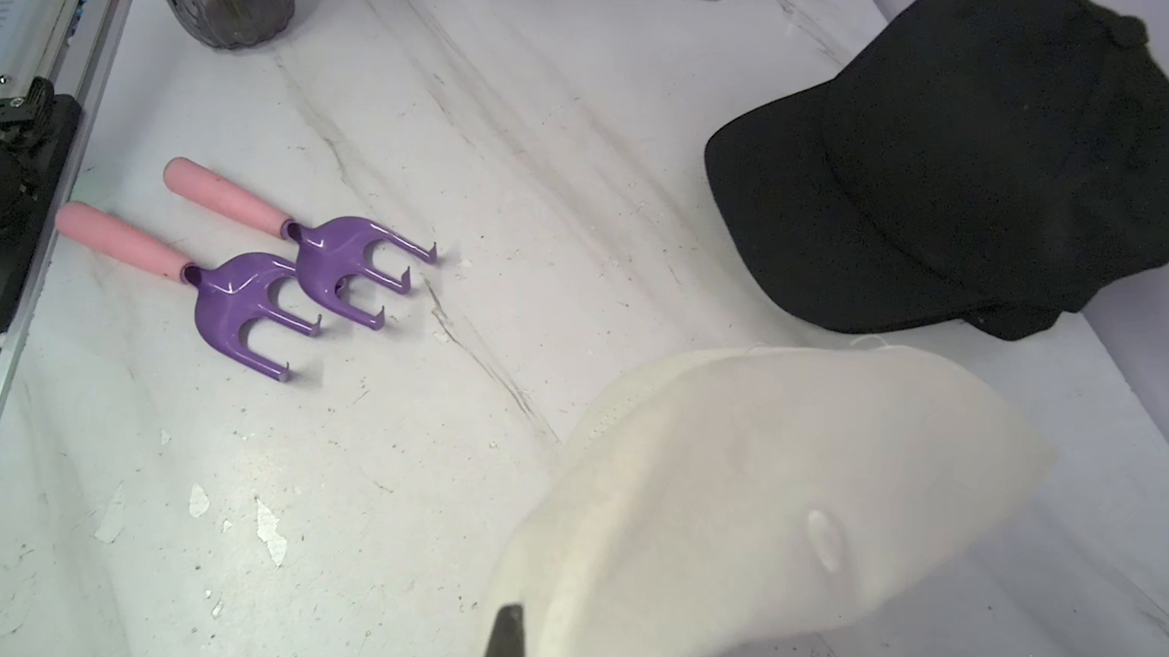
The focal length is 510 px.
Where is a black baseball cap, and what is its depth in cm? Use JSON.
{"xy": [967, 181], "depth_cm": 27.6}
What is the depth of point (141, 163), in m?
0.398
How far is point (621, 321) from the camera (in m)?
0.346
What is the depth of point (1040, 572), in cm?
28.3
